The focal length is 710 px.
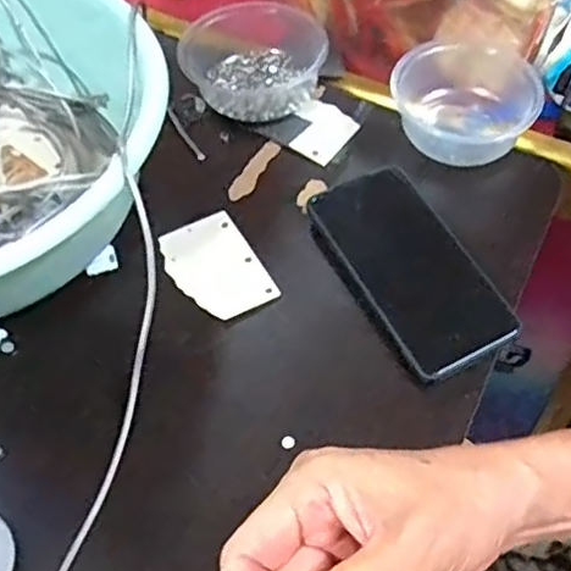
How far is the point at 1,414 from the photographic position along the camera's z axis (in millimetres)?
447

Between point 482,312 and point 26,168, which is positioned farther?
point 26,168

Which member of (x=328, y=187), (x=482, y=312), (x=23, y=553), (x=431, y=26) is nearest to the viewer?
(x=23, y=553)

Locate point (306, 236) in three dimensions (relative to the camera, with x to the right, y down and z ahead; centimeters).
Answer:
(1.6, -3.5, 50.6)

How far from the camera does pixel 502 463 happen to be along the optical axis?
0.267m

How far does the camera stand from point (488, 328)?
1.475ft

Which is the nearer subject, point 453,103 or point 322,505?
point 322,505

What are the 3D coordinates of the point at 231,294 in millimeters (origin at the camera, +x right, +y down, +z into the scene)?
(-35, 7, 482)

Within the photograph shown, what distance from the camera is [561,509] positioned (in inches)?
10.86

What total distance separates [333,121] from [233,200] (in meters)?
0.106

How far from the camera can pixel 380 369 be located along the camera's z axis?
439 mm

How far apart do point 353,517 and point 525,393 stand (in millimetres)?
682

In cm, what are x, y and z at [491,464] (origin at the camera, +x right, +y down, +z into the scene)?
(8.0, 7.0, 26.5)

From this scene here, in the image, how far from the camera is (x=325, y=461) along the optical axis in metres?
0.260

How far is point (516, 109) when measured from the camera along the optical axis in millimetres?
543

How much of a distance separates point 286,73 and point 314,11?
3.28 inches

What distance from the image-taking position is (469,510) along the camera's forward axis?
24.6cm

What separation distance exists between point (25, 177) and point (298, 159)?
0.193 meters

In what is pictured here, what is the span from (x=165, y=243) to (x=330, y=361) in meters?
0.149

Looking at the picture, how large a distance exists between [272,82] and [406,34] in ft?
0.467

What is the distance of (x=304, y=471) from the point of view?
25.9 cm

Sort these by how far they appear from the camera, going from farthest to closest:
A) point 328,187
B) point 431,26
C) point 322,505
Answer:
1. point 431,26
2. point 328,187
3. point 322,505

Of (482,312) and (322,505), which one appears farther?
(482,312)
